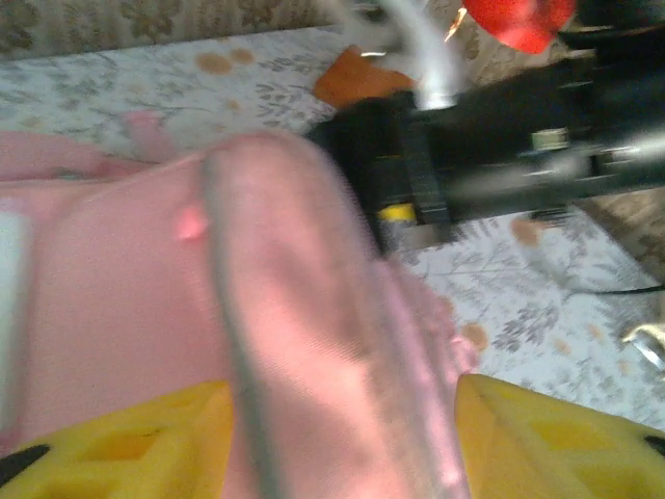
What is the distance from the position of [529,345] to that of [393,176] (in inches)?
12.45

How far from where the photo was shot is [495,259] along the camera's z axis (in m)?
0.441

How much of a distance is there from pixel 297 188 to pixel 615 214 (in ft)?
1.949

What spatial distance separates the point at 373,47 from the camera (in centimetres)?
17.5

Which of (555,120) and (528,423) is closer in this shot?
(528,423)

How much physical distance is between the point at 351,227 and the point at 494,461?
0.104m

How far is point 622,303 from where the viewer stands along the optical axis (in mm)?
475

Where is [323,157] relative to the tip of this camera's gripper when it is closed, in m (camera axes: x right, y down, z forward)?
(-0.007, -0.071, 0.069)

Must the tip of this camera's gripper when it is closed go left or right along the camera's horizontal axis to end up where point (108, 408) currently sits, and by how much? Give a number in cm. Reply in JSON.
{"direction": "left", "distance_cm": 10.4}

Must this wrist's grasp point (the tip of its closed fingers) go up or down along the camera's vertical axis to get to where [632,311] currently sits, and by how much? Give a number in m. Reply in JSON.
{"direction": "down", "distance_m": 0.038}

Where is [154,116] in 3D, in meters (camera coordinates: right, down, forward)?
(-0.173, -0.127, 0.384)

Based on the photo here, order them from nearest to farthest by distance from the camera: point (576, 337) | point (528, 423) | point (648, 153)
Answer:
point (528, 423)
point (648, 153)
point (576, 337)

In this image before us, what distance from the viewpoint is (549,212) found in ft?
0.533

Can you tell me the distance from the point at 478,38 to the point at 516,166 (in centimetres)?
58.7

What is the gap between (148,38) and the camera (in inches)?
17.86

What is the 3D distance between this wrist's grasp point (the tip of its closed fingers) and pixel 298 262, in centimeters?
8.0

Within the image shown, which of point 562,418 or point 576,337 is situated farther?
point 576,337

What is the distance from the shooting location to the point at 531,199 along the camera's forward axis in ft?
0.512

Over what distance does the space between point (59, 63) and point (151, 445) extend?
0.440m

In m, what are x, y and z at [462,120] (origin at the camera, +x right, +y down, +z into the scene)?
(0.050, -0.051, 0.159)

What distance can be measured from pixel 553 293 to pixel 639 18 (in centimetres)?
37.2

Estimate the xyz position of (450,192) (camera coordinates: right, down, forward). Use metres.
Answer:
(0.046, -0.023, 0.162)

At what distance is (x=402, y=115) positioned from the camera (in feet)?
0.487

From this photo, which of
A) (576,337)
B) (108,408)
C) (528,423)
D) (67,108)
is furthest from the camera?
(576,337)

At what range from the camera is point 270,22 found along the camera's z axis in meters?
0.546

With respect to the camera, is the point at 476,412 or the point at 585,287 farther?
the point at 585,287

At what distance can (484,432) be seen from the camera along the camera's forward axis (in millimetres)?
75
